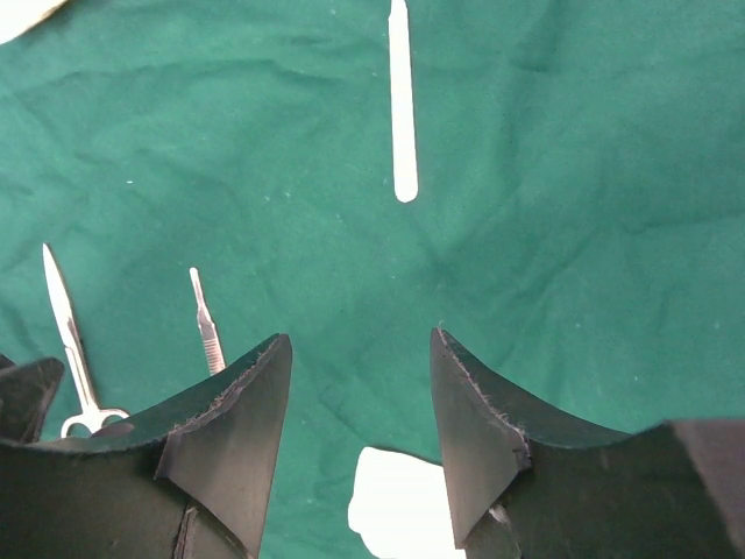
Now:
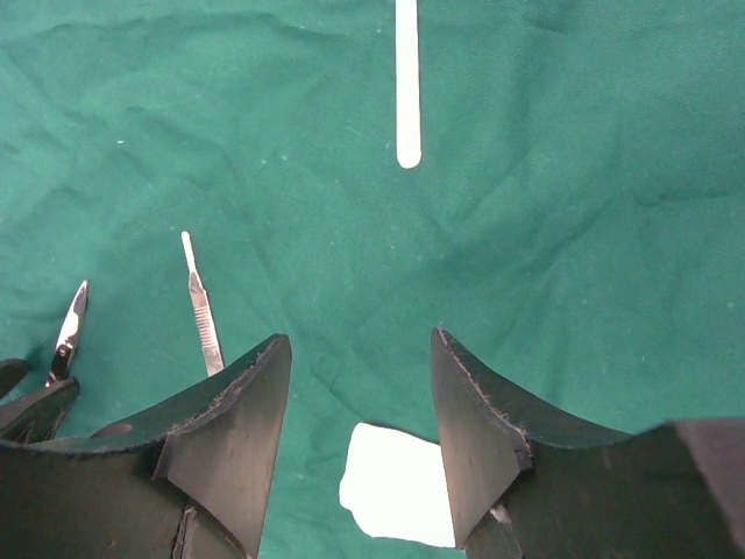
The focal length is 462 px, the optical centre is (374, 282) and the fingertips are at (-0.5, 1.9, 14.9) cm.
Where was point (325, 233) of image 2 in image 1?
[328, 265]
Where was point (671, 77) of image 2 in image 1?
[649, 113]
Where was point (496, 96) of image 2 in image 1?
[487, 133]
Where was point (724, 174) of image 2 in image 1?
[704, 202]
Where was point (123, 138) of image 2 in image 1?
[133, 178]
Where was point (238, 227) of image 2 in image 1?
[244, 261]
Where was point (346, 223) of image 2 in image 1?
[347, 255]
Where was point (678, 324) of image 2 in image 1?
[668, 345]
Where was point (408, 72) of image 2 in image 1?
[403, 113]
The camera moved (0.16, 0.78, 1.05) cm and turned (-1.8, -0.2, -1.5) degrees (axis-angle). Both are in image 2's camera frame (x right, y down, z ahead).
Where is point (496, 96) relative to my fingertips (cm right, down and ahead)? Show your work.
Match in image 1: (487, 133)
Lens distortion: small
Without the rotation = (487, 133) rotated by (1.8, 0.2, 1.5) degrees = (494, 120)
Parallax in y = 120 - 96 = 24 px
Pixels from centre = 120 - 282 = -162 px
Depth = (focal length · move down - pixels from centre · move ahead) / parallax = (462 · 0.78 - (-162) · 1.05) / 24 = (360.36 - (-170.1)) / 24 = 530.46 / 24 = 22.1 cm
Right of the camera = (x - centre x) · depth / focal length = (496 - 374) · 22.1 / 462 = 5.8 cm
Down from the camera = (y - centre y) · depth / focal length = (96 - 282) · 22.1 / 462 = -8.9 cm
Offset = (right, down, depth) - fingertips = (5.8, -8.9, 22.1) - (-0.5, 1.9, 14.9) = (6.3, -10.8, 7.2) cm
Would closing now pinch that exact spot? no
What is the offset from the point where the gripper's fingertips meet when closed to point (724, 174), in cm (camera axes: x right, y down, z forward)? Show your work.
Match in image 1: (704, 202)
Lens distortion: small
Without the rotation = (704, 202) rotated by (1.8, 0.2, 1.5) degrees = (711, 196)
Parallax in y = 196 - 174 = 22 px
Pixels from centre = 196 - 282 = -86 px
Depth = (focal length · move down - pixels from centre · move ahead) / parallax = (462 · 0.78 - (-86) · 1.05) / 22 = (360.36 - (-90.3)) / 22 = 450.66 / 22 = 20.5 cm
Right of the camera ≈ 15.8 cm
Down from the camera ≈ -4.9 cm
Offset = (right, down, depth) - fingertips = (15.8, -4.9, 20.5) - (-0.5, 1.9, 14.9) = (16.3, -6.8, 5.6) cm
Would closing now pinch that exact spot? no
